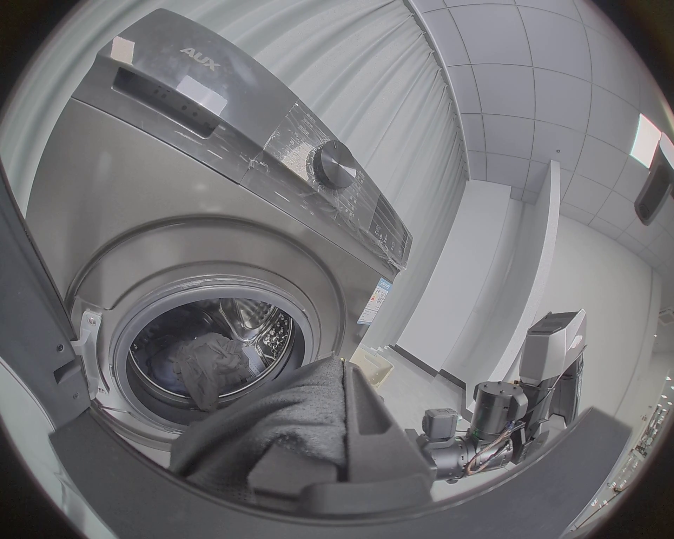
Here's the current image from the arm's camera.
Which is at a greater distance from the camera, the surface at (429, 283) or the surface at (348, 211)?
the surface at (429, 283)

depth of the surface at (282, 171)
around 17.1 centimetres

What distance is the surface at (272, 149) from the camera at?
around 15.3 centimetres

Which of the two, the surface at (266, 258) or the surface at (257, 189), is further from the camera?
the surface at (266, 258)

Find the depth of the surface at (264, 231).
around 19.9 centimetres

